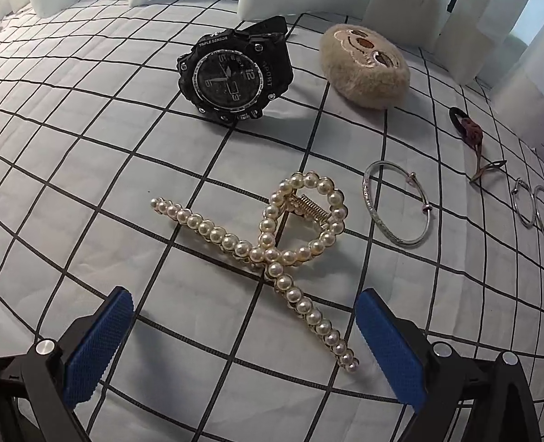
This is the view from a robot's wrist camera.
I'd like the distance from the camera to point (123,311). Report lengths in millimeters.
96 millimeters
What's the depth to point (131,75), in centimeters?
17.3 centimeters
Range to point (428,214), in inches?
5.9 inches
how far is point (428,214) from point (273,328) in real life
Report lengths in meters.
0.112 meters
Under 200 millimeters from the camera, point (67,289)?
yes
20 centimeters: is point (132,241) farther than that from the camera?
no
